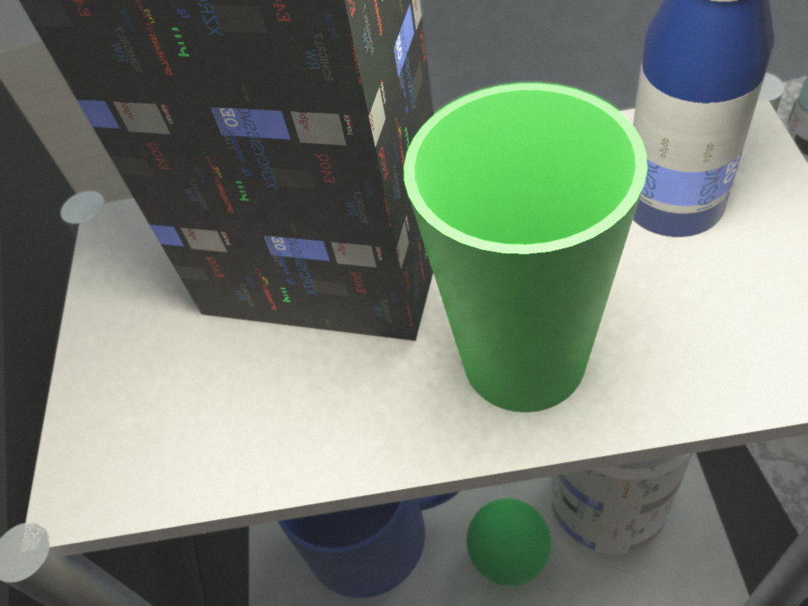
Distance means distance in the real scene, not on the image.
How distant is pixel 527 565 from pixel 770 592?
14.0 cm

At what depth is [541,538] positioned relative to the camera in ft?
1.658

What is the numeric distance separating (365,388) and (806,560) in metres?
0.253

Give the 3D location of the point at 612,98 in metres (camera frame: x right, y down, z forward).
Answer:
(0.572, -0.563, 2.150)

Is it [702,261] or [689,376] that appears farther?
[702,261]

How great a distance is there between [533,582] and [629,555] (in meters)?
0.069

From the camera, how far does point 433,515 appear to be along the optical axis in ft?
1.875

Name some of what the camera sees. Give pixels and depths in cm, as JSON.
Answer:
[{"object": "ball", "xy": [508, 542], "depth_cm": 49.8}]

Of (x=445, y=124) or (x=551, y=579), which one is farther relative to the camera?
(x=551, y=579)

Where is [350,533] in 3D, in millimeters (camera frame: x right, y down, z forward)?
(-39, 167, 567)

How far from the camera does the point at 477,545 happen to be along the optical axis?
50.8cm

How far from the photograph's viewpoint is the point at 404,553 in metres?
0.517

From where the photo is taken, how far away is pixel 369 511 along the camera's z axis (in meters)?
0.575

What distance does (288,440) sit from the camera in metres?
0.295

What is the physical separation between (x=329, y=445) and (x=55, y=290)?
294 millimetres

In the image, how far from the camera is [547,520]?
559 mm

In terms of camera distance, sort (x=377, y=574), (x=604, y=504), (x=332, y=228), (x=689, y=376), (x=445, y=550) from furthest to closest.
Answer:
(x=445, y=550) → (x=377, y=574) → (x=604, y=504) → (x=689, y=376) → (x=332, y=228)

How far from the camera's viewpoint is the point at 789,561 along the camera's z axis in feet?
1.348
